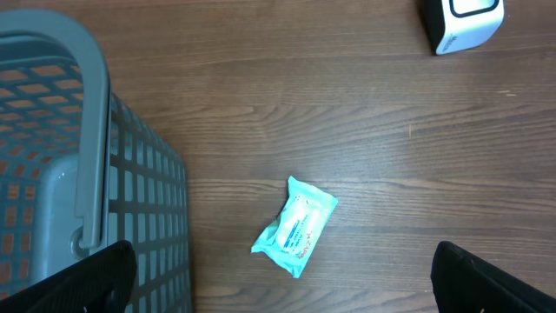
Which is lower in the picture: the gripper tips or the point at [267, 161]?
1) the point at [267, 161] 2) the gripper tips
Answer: 2
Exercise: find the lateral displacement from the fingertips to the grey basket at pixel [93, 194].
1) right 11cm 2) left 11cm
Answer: 2
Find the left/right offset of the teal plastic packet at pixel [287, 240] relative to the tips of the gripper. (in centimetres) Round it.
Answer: right 1cm
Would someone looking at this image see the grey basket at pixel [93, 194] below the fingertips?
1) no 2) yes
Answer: 1
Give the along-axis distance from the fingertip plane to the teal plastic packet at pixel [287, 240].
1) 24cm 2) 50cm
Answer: 1
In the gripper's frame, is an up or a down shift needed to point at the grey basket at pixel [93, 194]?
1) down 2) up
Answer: 1
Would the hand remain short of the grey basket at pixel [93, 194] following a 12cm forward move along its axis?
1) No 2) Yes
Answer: 1
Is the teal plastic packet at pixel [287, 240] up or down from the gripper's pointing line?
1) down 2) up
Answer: 1
